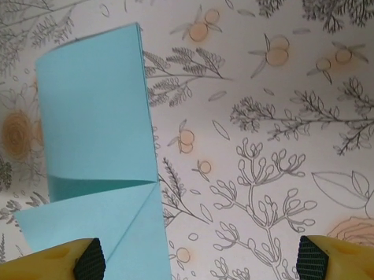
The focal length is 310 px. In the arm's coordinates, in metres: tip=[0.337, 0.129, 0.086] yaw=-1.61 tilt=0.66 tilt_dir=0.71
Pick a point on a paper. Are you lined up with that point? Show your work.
Paper: pixel (93, 126)
Spot straight below the gripper: (266, 205)
Offset right in the picture ≈ -0.118 m
Offset up in the picture ≈ 0.045 m
Picture right, in the arm's axes = (cos(yaw), sin(yaw)) = (cos(-1.61), sin(-1.61)) = (-0.039, -0.999)
Picture up, in the arm's axes = (-sin(yaw), cos(yaw)) = (0.999, -0.039)
Move = offset right × picture right + offset up × picture up = -0.118 × (-0.039, -0.999) + 0.045 × (0.999, -0.039) = (0.050, 0.116) m
New position = tip + move = (0.337, 0.129) + (0.050, 0.116) = (0.387, 0.245) m
Length of the move = √(0.050² + 0.116²) = 0.126 m
Lined up (within 0.02 m)? 0.126 ≥ 0.02, so no
